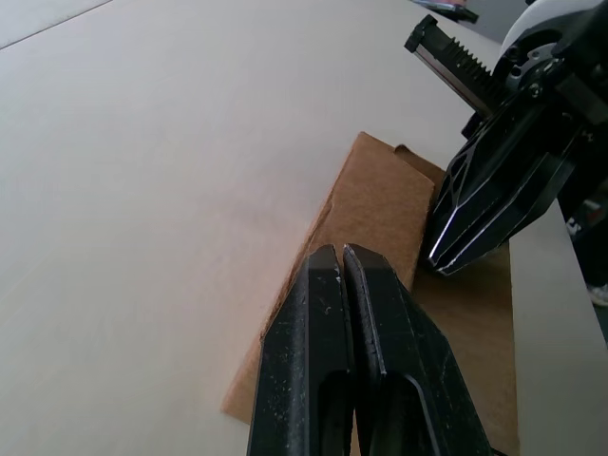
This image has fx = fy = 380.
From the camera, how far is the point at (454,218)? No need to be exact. approximately 0.12 metres
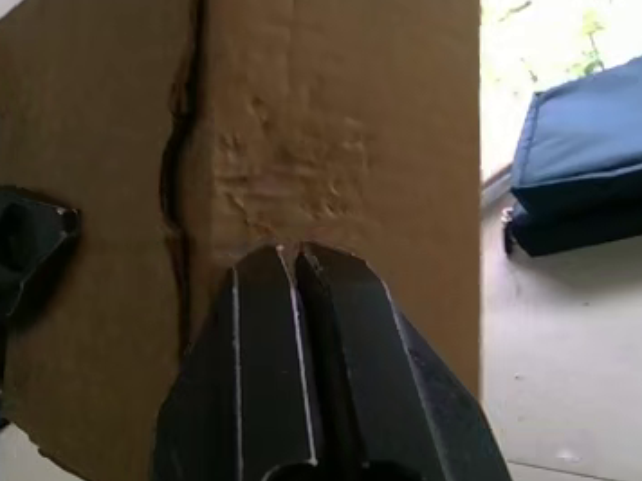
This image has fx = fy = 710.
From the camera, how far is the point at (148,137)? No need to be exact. approximately 0.11 metres
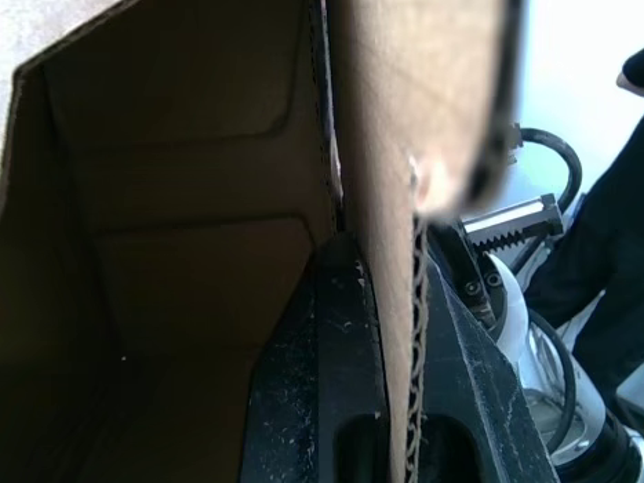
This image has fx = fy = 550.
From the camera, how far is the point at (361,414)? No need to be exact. approximately 0.06 metres
